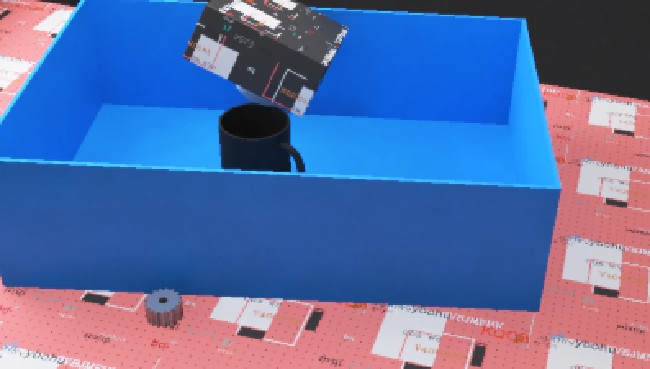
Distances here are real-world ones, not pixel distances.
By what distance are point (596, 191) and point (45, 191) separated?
2.270 ft

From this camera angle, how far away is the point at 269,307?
3.494ft

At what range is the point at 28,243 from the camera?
3.463ft

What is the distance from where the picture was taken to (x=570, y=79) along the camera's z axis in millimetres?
2855

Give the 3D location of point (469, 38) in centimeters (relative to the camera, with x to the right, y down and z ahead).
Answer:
(19.9, -20.1, 130.3)

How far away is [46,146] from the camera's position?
1195mm

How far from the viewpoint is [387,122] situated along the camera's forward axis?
1.380 meters

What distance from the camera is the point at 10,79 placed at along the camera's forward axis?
1.476 m

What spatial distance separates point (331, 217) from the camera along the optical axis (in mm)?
1003

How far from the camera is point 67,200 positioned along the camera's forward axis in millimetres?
1018

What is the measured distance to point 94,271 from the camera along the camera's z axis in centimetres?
107.2

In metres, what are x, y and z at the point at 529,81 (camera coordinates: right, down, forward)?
(0.258, -0.130, 1.182)

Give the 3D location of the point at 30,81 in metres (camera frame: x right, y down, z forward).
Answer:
(-0.338, -0.119, 1.131)

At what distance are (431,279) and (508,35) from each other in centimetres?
42.2

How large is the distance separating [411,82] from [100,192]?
1.694 feet
